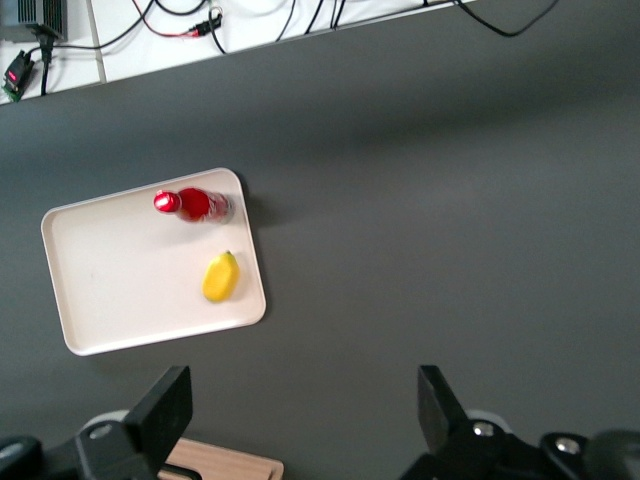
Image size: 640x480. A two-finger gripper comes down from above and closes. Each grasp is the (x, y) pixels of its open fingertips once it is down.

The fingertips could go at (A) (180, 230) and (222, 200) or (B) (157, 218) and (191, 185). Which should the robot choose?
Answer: B

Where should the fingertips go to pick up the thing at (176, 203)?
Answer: [[168, 180], [190, 225]]

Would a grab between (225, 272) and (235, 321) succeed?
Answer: No

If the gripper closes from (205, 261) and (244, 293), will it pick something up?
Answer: Yes

